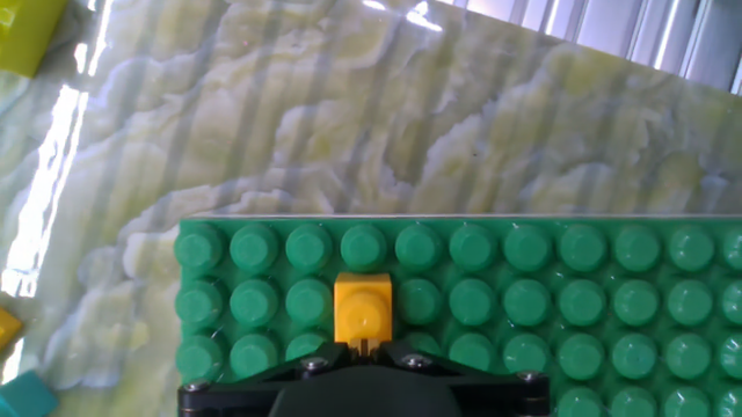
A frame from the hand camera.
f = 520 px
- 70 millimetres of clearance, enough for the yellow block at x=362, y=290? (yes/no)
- Yes
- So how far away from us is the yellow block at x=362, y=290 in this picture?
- Approximately 27.9 centimetres
